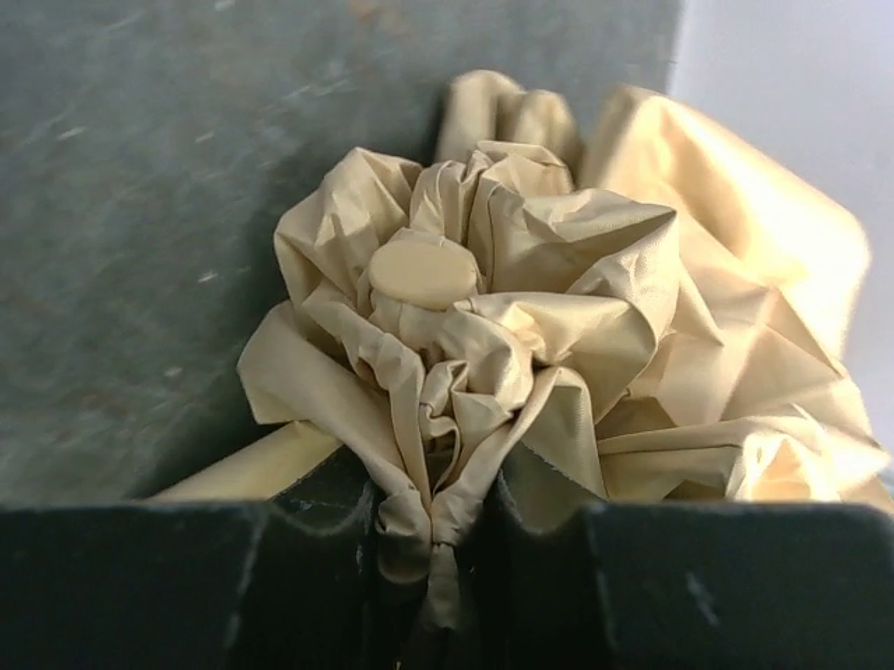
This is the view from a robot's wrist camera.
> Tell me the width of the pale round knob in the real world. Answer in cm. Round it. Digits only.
2
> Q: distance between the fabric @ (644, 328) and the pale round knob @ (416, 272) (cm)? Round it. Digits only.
5
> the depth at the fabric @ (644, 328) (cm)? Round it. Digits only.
11
